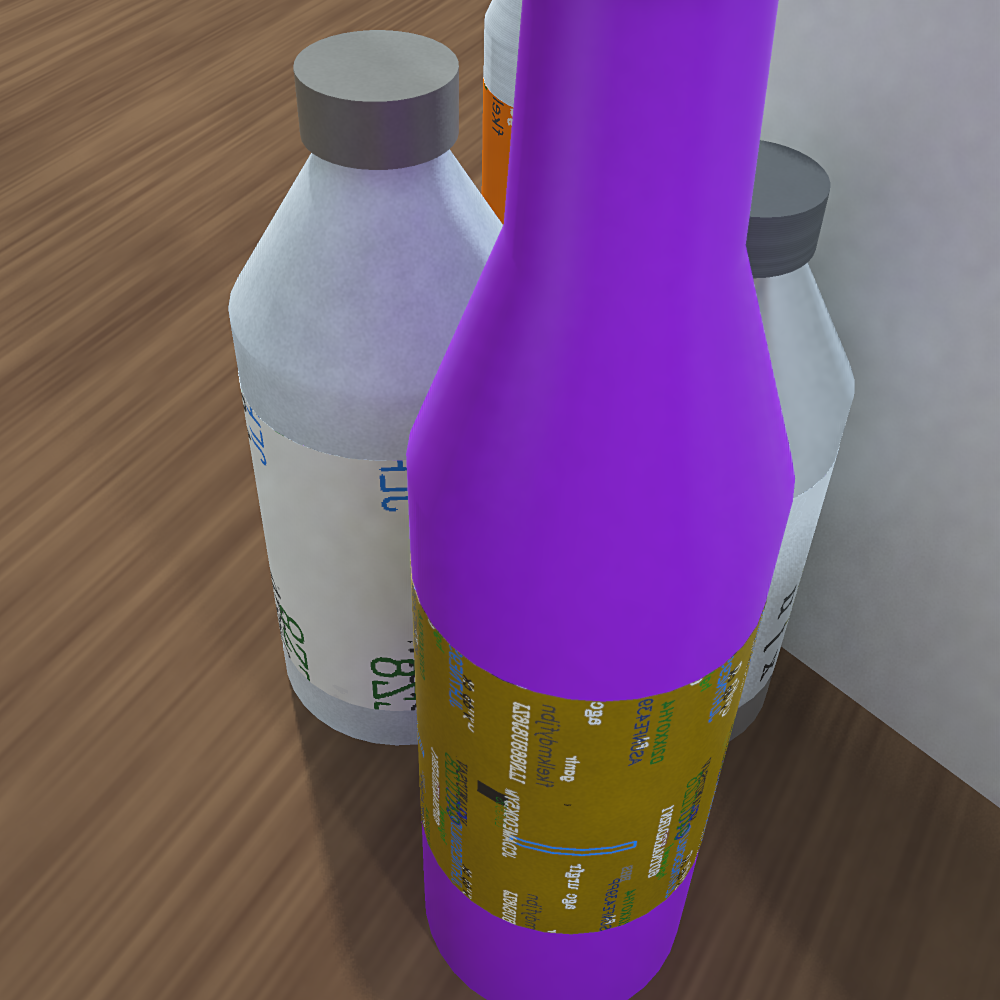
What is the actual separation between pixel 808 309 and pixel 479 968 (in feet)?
0.503

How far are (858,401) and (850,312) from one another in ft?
0.072

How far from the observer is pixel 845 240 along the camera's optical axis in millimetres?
256

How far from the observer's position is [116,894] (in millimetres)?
279

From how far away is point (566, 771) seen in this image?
0.194m

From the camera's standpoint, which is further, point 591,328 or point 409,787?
point 409,787

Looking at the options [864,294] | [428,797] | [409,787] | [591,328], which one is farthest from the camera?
[409,787]

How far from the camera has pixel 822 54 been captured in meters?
0.239

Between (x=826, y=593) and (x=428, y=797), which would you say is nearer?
(x=428, y=797)

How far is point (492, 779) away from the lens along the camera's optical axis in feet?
0.665

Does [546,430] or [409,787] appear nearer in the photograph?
[546,430]

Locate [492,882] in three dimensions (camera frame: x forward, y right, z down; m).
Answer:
(0.226, -0.001, 0.072)

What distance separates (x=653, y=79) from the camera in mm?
129

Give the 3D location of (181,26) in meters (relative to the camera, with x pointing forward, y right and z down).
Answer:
(0.628, -0.167, -0.248)

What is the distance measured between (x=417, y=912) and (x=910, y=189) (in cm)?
19.1

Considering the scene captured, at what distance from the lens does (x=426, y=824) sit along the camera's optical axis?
242 mm

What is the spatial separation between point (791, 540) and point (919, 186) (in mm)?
78

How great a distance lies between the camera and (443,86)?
21.2cm

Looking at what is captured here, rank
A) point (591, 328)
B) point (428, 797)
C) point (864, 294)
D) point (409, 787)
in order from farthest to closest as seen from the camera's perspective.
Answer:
point (409, 787)
point (864, 294)
point (428, 797)
point (591, 328)

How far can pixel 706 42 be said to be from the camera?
127 millimetres

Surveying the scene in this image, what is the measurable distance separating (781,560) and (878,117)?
9.4 cm

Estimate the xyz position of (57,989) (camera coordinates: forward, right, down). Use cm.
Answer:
(26.3, -9.7, 10.7)
